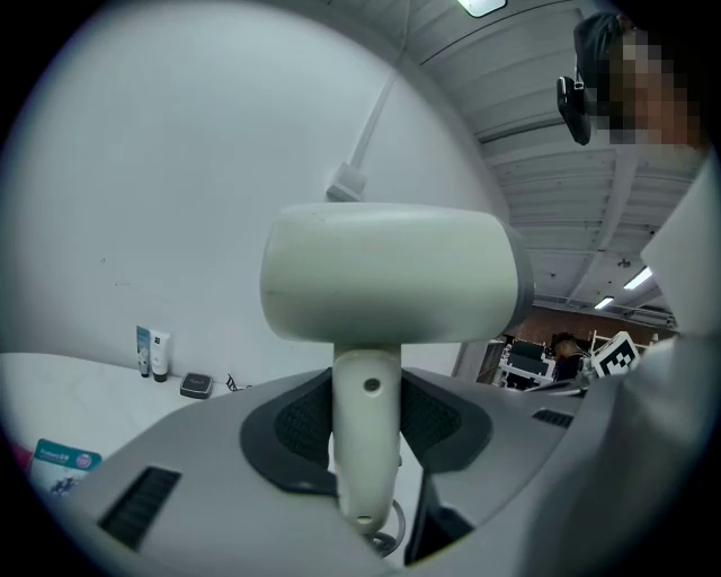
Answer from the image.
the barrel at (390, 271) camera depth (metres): 0.064
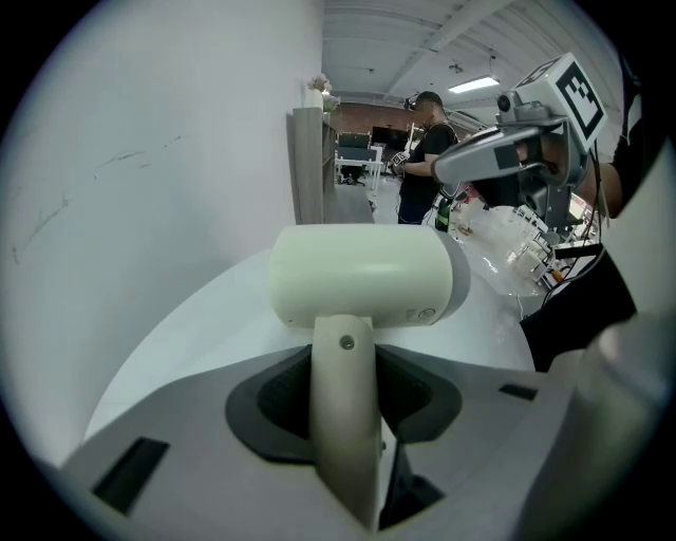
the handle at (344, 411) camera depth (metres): 0.063
